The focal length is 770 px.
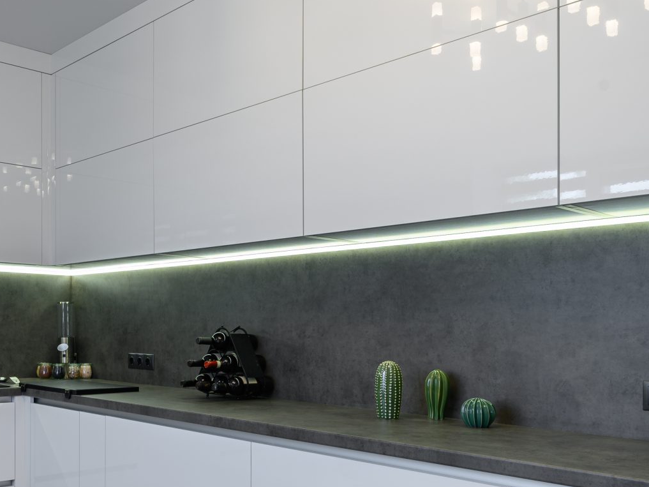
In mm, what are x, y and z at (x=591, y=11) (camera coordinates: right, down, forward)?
(639, -560, 2126)

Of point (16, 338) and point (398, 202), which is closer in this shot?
point (398, 202)

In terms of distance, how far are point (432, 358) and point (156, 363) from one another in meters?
1.58

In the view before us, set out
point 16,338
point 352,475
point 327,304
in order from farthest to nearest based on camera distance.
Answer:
point 16,338
point 327,304
point 352,475

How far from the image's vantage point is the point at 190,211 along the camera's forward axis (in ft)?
10.4

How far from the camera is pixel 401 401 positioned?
106 inches

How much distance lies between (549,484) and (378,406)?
970 mm

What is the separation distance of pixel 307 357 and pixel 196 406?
1.78 ft

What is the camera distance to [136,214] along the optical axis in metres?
3.45

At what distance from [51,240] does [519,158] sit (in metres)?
2.68

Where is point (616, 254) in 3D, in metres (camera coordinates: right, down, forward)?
(0.81, 0.05, 2.35)

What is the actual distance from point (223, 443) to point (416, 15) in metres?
1.46

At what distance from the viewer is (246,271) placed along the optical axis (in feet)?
11.1

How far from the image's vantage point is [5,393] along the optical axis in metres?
3.38

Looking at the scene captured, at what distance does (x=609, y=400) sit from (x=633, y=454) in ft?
1.19

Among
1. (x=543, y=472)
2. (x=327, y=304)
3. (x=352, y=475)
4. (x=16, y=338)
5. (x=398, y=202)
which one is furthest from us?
(x=16, y=338)

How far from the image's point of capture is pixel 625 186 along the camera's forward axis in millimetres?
2040

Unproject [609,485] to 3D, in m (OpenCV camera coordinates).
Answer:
(0.57, 0.50, 1.64)

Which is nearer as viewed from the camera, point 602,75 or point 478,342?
point 602,75

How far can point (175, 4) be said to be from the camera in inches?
131

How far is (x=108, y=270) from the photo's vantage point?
13.4 feet

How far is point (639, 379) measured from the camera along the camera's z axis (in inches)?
88.7

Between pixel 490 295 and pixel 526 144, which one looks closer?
pixel 526 144
